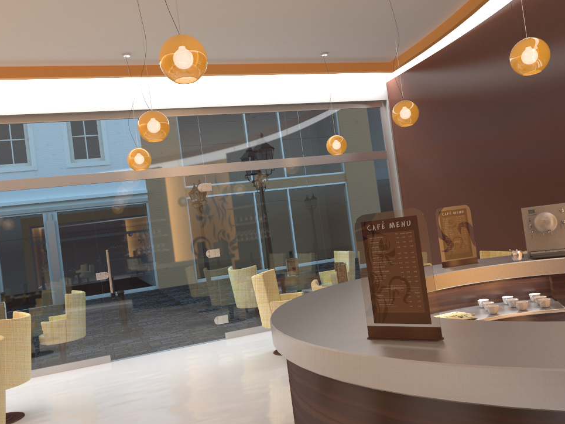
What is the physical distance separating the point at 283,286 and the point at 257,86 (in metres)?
3.15

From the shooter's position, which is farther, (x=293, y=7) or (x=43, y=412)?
(x=293, y=7)

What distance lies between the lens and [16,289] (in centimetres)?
687

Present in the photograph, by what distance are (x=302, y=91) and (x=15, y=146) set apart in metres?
4.30

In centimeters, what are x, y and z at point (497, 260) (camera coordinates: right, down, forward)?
(149, 34, 359)

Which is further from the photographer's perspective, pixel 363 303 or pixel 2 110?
pixel 2 110

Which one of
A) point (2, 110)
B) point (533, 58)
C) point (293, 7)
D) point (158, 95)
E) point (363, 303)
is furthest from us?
point (158, 95)

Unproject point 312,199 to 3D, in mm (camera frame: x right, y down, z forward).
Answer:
(493, -194, 8405)

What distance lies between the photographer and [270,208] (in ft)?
26.8

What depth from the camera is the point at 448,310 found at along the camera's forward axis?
3.50 m

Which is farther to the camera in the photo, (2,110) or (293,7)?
(2,110)

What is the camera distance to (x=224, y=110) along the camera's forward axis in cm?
802

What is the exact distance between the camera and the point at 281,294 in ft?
22.4

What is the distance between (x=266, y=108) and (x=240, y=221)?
186 centimetres

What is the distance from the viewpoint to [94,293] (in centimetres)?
719

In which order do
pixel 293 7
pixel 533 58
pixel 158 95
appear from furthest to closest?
pixel 158 95 > pixel 293 7 > pixel 533 58

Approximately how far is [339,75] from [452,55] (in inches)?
73.3

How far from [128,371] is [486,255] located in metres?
4.48

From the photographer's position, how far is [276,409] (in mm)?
4414

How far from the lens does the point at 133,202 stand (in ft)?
24.5

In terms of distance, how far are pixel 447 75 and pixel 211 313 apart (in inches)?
191

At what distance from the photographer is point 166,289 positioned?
7.52 m

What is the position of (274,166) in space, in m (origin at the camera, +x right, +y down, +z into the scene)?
(-0.13, -0.72, 8.22)
